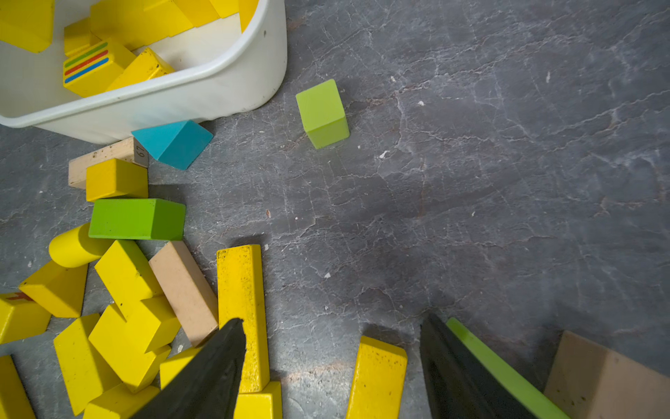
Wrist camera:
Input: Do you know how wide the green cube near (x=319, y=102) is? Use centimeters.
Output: 3
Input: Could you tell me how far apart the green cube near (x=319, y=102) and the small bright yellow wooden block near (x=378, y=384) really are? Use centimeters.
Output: 18
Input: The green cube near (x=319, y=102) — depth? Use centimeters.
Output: 17
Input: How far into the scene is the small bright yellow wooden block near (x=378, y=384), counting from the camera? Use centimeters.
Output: 14
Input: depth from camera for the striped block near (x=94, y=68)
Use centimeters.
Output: 21
